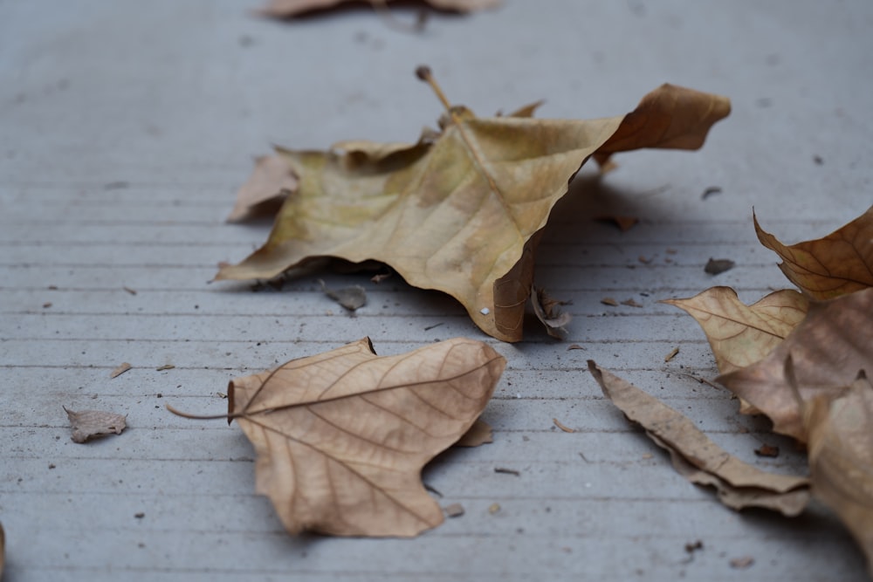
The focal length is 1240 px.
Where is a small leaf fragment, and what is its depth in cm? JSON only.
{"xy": [704, 452], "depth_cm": 32.1}
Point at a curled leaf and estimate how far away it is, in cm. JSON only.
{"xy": [361, 432], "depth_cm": 32.2}
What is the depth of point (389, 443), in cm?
32.1
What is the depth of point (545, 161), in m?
0.383
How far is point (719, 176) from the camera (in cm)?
46.0
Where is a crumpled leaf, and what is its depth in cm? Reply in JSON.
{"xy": [453, 201], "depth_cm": 39.8}
